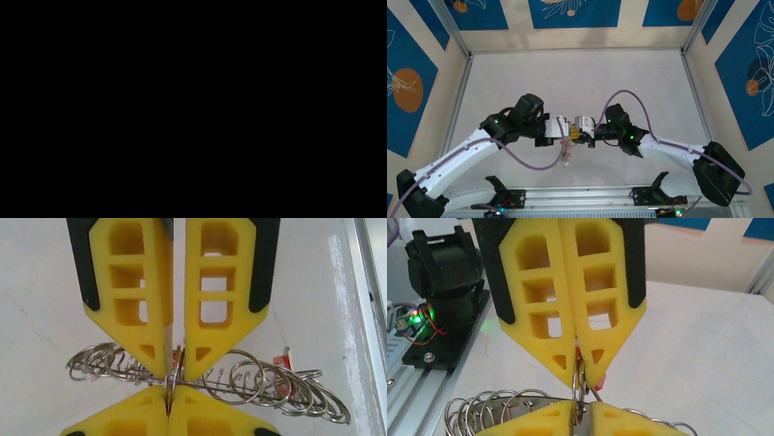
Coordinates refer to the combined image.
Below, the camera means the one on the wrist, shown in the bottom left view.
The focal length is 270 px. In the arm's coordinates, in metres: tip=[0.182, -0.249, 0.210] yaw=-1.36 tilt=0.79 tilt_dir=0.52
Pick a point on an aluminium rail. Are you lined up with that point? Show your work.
Aluminium rail: at (359, 238)
Where the gripper would land if it went straight down: (227, 388)
Error right in the image ≈ 0.141 m
Error up in the image ≈ 0.144 m
Image right, in the arm's axes = (cos(yaw), sin(yaw)) = (cos(-1.36), sin(-1.36)) = (0.209, -0.978)
Image up, in the arm's axes = (-sin(yaw), cos(yaw)) = (0.978, 0.209)
Move = error right · image right + error up · image up = 0.141 · (0.209, -0.978) + 0.144 · (0.978, 0.209) = (0.170, -0.108) m
New position = tip + move = (0.182, -0.249) + (0.170, -0.108) = (0.352, -0.357) m
Distance to move = √(0.170² + (-0.108)²) = 0.201 m
Lined up (within 0.02 m)? 0.201 ≥ 0.02, so no
